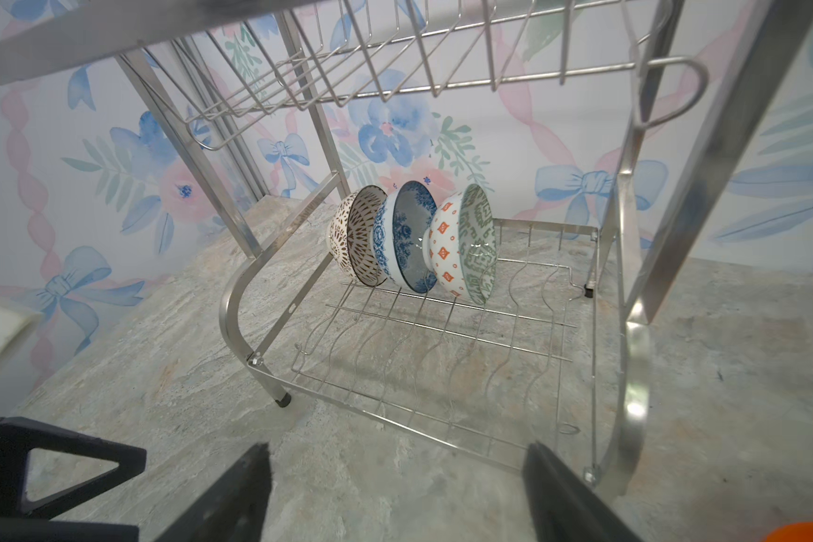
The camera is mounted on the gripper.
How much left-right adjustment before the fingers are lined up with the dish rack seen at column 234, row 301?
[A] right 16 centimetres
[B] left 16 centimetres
B
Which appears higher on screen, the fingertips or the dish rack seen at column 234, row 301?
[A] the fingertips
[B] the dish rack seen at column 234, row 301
B
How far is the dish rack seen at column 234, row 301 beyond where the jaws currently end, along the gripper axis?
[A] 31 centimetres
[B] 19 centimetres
B
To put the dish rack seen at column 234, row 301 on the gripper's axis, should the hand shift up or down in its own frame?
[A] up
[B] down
B
